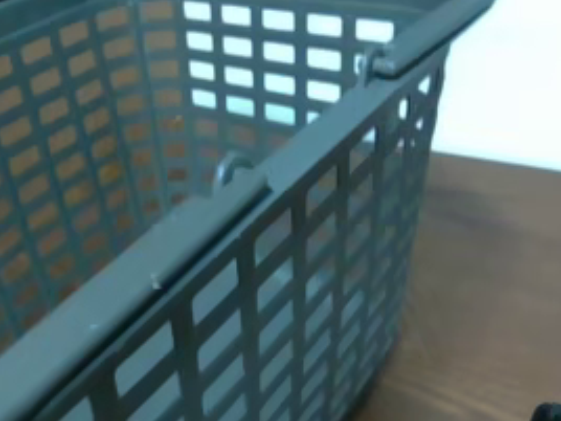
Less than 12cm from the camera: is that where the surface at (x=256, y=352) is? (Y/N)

N

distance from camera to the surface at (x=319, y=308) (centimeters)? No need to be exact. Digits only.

33

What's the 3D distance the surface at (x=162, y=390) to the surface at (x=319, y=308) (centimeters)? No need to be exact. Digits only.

12

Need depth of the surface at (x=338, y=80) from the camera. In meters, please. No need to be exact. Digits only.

0.46

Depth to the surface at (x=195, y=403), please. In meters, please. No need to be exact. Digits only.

0.24

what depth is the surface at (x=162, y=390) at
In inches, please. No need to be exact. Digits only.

9

